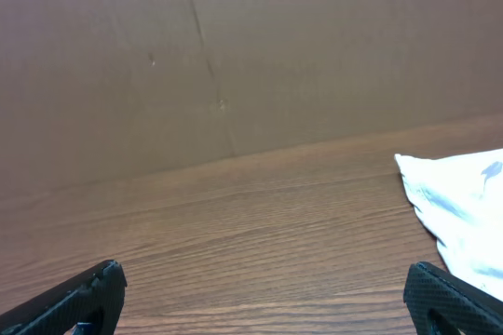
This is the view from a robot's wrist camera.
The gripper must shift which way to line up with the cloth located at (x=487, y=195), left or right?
Right, no doubt.
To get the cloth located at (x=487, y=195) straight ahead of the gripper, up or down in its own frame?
You'd move down.
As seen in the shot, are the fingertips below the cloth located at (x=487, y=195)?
Yes.
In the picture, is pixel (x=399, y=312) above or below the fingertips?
In the picture, pixel (x=399, y=312) is below the fingertips.
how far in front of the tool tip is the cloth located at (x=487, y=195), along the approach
Something like 24.1 centimeters.
